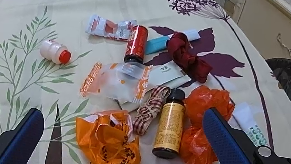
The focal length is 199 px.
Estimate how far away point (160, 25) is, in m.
0.305
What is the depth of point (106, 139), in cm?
14.1
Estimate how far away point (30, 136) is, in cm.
8.8
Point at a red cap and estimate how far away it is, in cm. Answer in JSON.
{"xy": [65, 56], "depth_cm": 23.9}
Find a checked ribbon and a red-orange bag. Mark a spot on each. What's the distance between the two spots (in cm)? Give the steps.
Checked ribbon: pixel (149, 108), depth ≈ 18.6 cm
Red-orange bag: pixel (196, 143), depth ≈ 14.1 cm
Offset in the image plane ≈ 3.9 cm
Depth offset = 18.6 - 14.1 = 4.5 cm
Total distance = sqrt(offset in the image plane^2 + depth offset^2) = sqrt(3.9^2 + 4.5^2) = 6.0 cm
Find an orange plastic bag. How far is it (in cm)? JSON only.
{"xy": [110, 153], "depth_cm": 14.0}
